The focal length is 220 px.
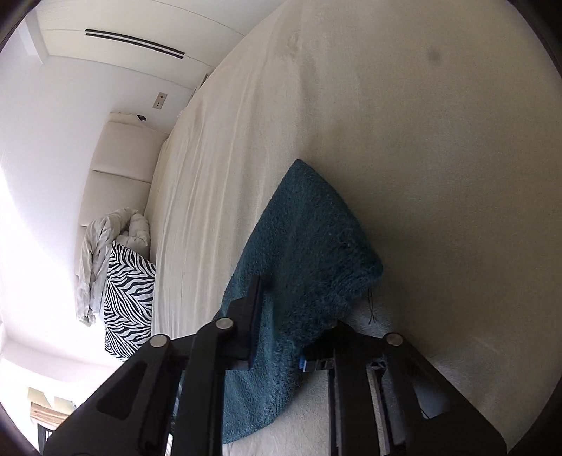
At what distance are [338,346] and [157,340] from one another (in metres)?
0.068

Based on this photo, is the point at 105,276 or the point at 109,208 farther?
the point at 109,208

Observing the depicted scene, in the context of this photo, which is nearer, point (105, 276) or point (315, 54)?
point (315, 54)

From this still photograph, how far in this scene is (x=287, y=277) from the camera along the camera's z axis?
10.0 cm

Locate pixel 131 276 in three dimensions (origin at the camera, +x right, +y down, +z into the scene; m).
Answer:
(-0.552, 0.189, 0.675)

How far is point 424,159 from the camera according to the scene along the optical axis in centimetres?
7.6

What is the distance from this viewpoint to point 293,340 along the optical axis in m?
0.079

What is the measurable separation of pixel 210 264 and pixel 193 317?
0.084m

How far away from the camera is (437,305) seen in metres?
0.062

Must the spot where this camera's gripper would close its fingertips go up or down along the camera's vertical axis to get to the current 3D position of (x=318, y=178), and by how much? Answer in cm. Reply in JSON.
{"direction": "up", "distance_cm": 6.2}

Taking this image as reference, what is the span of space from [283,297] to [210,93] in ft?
1.767

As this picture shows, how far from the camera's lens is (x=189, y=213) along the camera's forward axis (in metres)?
0.320

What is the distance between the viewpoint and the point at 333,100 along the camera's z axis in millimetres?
126

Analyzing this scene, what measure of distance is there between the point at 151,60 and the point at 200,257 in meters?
1.909

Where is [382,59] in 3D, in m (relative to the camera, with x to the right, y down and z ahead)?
(0.067, -0.107, 0.096)

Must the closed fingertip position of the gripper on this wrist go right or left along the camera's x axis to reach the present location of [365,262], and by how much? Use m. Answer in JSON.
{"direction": "right", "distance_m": 0.030}

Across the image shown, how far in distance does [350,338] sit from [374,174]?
7.4cm

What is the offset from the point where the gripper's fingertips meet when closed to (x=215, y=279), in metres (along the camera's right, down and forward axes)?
(-0.061, 0.015, 0.070)

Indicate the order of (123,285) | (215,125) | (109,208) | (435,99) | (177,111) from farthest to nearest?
(177,111) > (109,208) > (123,285) > (215,125) > (435,99)

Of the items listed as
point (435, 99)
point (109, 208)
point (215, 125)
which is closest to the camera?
point (435, 99)

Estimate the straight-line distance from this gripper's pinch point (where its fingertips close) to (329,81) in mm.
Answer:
149

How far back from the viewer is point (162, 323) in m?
0.393

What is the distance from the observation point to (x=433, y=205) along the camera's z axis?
0.071 metres

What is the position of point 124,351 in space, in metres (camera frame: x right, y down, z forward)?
(-0.660, 0.541, 0.653)

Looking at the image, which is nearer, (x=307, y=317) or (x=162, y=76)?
(x=307, y=317)

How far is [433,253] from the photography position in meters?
0.068

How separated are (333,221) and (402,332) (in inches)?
2.24
